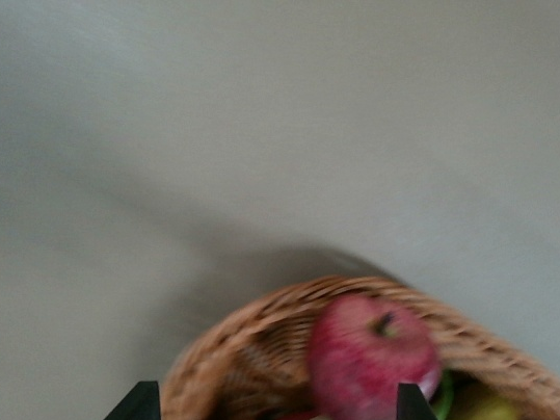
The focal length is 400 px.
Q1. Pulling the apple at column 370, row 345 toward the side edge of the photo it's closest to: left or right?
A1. right

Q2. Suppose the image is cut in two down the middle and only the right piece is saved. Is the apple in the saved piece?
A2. yes

